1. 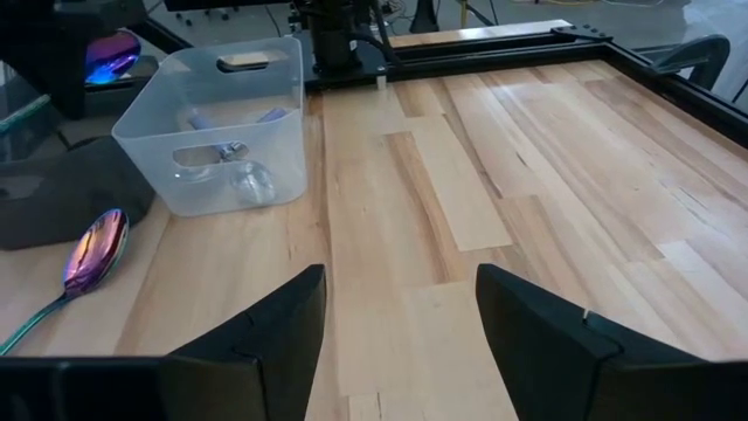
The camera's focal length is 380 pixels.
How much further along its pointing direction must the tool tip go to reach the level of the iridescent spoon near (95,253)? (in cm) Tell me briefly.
Approx. 15.0 centimetres.
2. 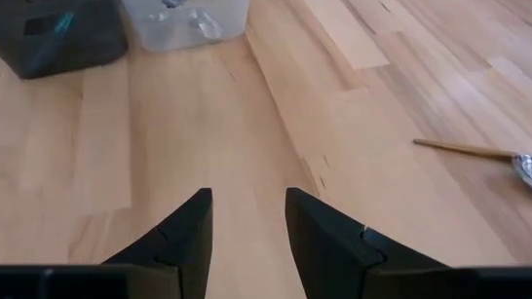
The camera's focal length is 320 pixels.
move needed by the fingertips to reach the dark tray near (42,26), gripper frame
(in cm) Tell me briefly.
About 18.3 centimetres left, 5.6 centimetres up and 22.0 centimetres forward.
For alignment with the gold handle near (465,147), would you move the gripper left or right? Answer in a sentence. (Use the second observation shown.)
The answer is right.
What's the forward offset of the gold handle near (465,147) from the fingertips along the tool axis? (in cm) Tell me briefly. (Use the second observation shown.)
About 15.3 centimetres, forward only.
